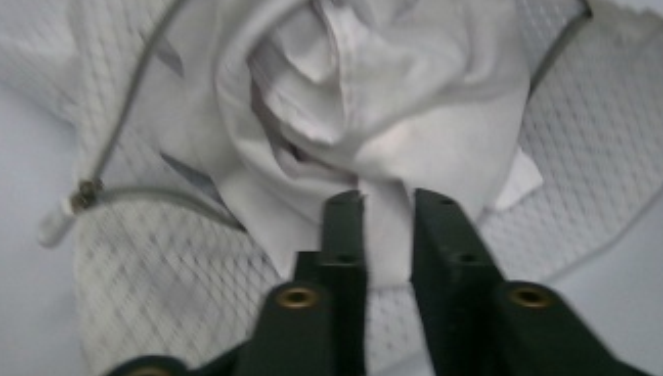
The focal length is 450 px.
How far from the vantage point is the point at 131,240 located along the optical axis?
5.80 inches

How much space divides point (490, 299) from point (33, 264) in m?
0.170

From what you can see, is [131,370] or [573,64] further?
[573,64]

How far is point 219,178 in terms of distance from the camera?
15.2 centimetres

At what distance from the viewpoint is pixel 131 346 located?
139 mm

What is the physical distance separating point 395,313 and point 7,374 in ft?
0.436

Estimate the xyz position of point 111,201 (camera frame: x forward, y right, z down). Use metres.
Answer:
(0.144, -0.071, 0.004)

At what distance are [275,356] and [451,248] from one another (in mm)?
37

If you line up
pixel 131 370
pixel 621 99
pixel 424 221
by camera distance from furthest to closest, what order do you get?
pixel 621 99 > pixel 424 221 > pixel 131 370

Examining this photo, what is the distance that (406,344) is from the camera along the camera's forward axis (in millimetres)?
156

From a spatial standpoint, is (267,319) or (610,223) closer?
(267,319)

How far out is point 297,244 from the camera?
0.514 ft

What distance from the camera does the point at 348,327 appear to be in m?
0.075

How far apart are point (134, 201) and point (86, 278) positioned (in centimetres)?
2.8

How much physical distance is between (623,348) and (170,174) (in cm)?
17.5

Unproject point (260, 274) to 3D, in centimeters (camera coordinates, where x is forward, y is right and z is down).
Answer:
(16.2, -2.6, 3.2)

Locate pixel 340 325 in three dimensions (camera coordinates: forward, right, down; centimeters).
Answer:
(7.5, 0.2, 2.4)

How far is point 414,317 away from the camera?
160 mm

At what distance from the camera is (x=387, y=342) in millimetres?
156

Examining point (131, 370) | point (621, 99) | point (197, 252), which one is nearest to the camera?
point (131, 370)

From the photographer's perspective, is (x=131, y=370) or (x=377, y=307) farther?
(x=377, y=307)

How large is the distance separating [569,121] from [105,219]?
191 millimetres

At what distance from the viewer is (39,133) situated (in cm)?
20.4
